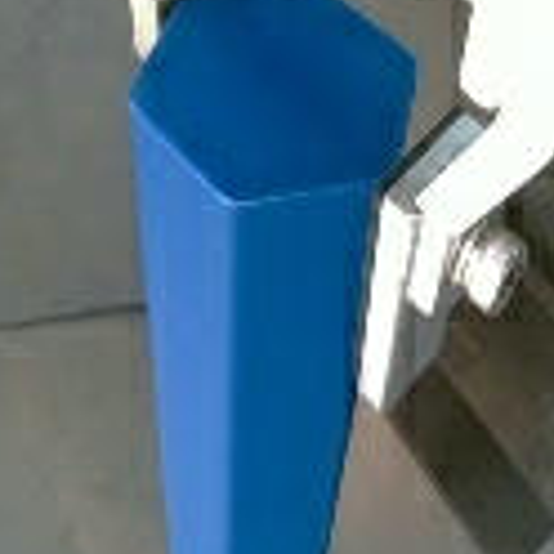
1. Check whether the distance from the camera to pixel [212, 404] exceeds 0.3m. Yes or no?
no
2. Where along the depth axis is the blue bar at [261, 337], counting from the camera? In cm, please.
Looks like 12.5cm.
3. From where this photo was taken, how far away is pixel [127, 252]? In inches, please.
Its depth is about 21.5in.
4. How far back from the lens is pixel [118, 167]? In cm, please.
Its depth is about 52.1cm.
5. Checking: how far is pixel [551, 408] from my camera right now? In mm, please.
It's 372mm away.
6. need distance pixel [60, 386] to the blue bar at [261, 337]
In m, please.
About 0.457m, straight-line.
